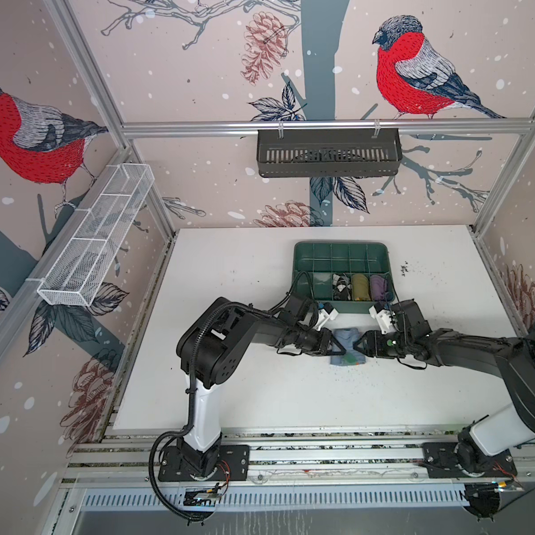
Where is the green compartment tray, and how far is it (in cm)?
(371, 258), 112.9 cm
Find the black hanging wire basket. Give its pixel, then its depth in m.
(298, 152), 1.075 m
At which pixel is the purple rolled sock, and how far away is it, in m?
(378, 284), 0.987 m
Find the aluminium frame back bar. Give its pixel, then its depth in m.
(506, 127), 0.936 m
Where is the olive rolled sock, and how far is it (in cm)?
(360, 287), 98.6 cm
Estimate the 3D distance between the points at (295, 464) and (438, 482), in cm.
32.2
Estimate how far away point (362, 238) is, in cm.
120.0
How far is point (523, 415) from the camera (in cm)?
47.8
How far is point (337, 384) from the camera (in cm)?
86.9
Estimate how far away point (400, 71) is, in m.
0.864
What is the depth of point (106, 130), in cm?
91.1
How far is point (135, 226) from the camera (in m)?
1.059
